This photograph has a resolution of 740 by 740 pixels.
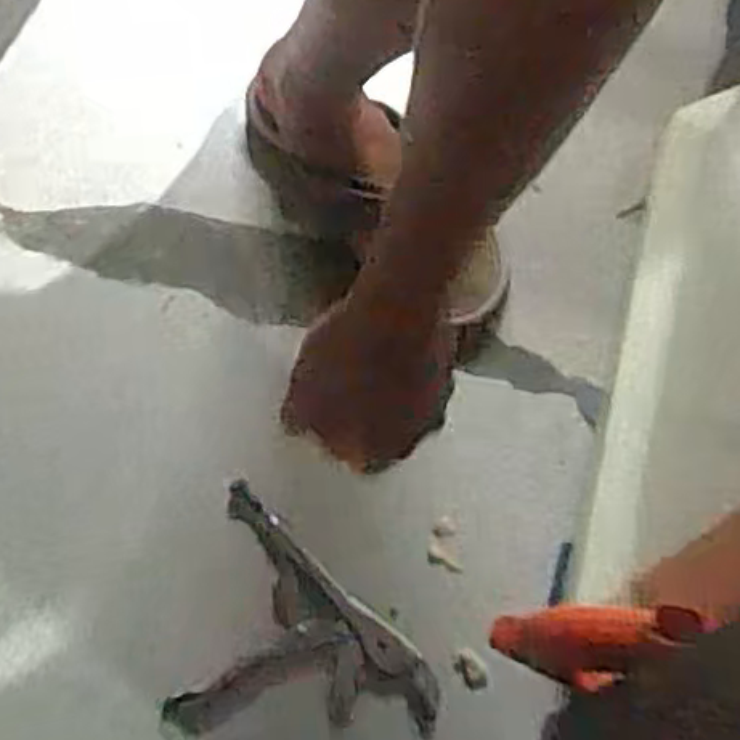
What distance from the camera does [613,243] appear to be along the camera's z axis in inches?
31.59

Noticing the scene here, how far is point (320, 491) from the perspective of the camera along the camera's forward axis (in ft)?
2.303

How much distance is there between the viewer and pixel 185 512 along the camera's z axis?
0.692m

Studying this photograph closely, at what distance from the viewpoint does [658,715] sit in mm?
501

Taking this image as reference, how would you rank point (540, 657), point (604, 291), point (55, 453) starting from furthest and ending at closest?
1. point (604, 291)
2. point (55, 453)
3. point (540, 657)

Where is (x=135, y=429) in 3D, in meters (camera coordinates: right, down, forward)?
(-0.166, 0.042, 0.717)

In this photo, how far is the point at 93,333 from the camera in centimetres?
73.9

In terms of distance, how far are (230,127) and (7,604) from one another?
0.397 m

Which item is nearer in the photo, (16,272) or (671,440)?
(671,440)

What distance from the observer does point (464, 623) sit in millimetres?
671

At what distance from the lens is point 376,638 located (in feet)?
2.160

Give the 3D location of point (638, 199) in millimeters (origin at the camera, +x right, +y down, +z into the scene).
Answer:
(206, -132, 808)

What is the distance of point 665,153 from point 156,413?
43.5cm

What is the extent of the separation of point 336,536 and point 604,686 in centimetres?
21.4

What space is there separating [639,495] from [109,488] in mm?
348

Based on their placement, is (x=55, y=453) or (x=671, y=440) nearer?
(x=671, y=440)

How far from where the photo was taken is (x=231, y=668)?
64.8 cm

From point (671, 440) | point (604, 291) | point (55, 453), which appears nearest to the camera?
point (671, 440)

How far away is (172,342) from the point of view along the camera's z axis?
73.6 cm

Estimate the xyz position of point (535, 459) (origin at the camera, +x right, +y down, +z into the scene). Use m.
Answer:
(0.115, 0.062, 0.734)

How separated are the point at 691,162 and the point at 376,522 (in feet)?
1.191

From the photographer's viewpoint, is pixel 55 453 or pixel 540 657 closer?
pixel 540 657

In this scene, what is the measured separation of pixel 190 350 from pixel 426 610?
0.245 m
